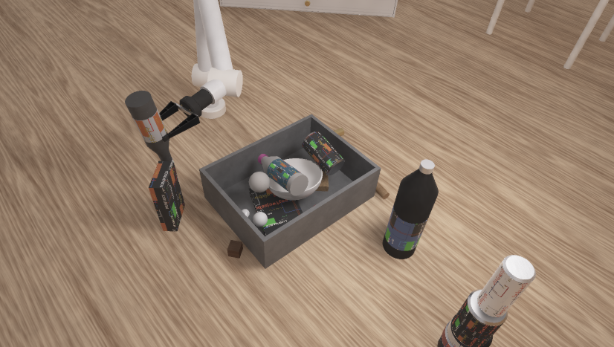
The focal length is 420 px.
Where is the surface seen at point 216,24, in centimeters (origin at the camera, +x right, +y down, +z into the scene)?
(-25.3, -41.9, 117.1)

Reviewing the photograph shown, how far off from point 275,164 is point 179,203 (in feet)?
0.93

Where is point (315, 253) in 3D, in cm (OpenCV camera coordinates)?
(2.2, 21.2, 110.6)

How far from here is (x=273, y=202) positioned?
119.3 centimetres

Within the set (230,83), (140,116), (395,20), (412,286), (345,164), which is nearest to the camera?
(140,116)

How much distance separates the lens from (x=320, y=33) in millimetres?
1923

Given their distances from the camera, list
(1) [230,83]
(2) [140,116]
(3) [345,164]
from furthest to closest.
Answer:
(3) [345,164] > (1) [230,83] > (2) [140,116]

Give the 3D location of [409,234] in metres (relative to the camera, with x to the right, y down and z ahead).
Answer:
(0.251, 0.149, 1.025)

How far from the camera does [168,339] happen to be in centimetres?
93.4

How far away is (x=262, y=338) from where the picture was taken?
946 mm

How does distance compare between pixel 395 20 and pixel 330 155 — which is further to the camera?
pixel 395 20

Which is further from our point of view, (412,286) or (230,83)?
(230,83)

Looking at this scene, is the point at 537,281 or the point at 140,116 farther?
the point at 537,281

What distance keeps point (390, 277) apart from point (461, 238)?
24.9cm

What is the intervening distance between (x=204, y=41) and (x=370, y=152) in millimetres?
636

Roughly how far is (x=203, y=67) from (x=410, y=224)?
0.82m

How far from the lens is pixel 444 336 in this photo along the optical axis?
2.969 feet

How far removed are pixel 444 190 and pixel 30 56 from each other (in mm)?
1676

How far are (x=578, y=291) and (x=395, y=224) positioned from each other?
1.643 ft

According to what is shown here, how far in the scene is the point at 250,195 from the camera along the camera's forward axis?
122.9cm

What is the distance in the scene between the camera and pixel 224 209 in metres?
1.11

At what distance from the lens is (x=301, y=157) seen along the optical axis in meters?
1.35

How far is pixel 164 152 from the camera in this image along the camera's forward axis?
1.09 metres
